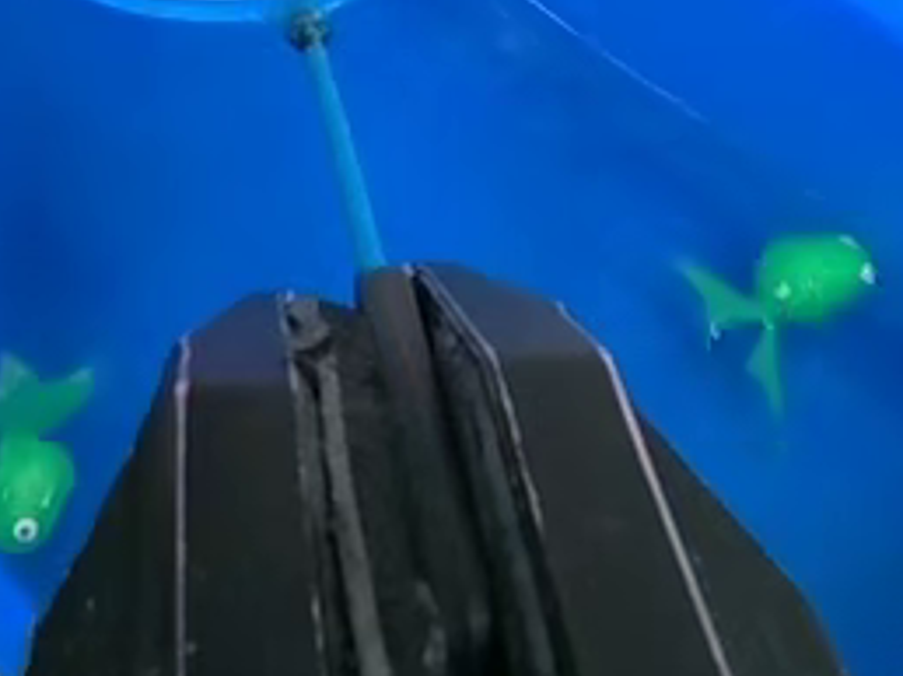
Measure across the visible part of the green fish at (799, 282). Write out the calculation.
Real size ~ 2.5 cm
Edge pixels: (748, 324), (855, 238)
Size in pixels = sqrt((855 - 748)**2 + (324 - 238)**2) = 137 px
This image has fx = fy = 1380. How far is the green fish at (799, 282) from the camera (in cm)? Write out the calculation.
Depth = focal length * real size / size in pixels = 1380 * 2.5 / 137 = 25.2 cm
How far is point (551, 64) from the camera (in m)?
0.286
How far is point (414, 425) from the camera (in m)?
0.073
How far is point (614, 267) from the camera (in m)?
0.260
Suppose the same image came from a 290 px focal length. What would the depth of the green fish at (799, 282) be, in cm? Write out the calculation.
Depth = focal length * real size / size in pixels = 290 * 2.5 / 137 = 5.3 cm
